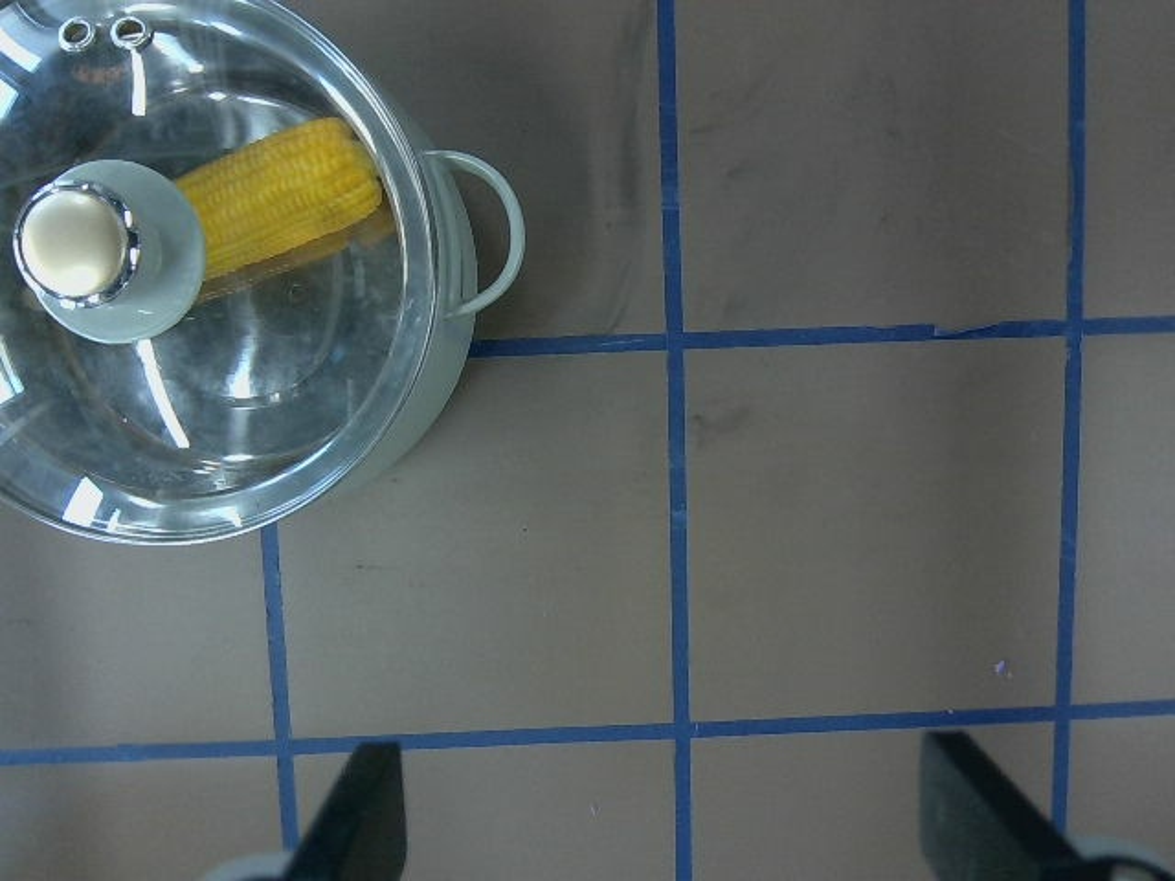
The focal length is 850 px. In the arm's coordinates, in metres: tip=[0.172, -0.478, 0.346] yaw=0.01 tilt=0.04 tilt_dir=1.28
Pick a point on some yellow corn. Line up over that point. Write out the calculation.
Yellow corn: at (303, 182)
Where the gripper would land: (606, 507)
Gap right in the image ≈ -0.140 m
Gap up in the image ≈ 0.167 m
Image right, in the arm's axes = (cos(yaw), sin(yaw)) = (cos(0.01), sin(0.01)) = (1.000, 0.010)
Image up, in the arm's axes = (-sin(yaw), cos(yaw)) = (-0.010, 1.000)
Move = gap right × image right + gap up × image up = -0.140 × (1.000, 0.010) + 0.167 × (-0.010, 1.000) = (-0.142, 0.166) m
Target = tip + move = (0.172, -0.478) + (-0.142, 0.166) = (0.030, -0.312) m
Distance to move = √((-0.142)² + 0.166²) = 0.218 m
Lined up to begin with (within 0.02 m)? 0.218 ≥ 0.02, so no
